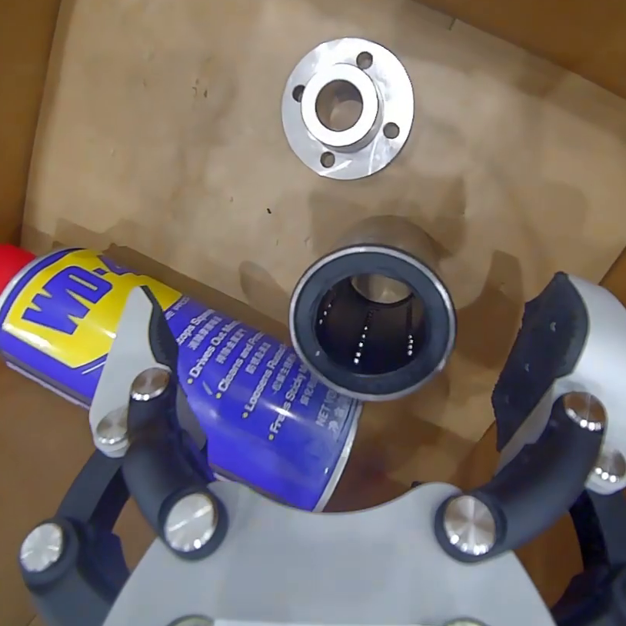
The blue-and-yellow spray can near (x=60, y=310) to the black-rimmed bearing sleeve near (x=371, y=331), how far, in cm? 12.1
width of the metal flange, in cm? 5.4
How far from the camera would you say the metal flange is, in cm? 15.3
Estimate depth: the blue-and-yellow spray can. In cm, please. 14.2
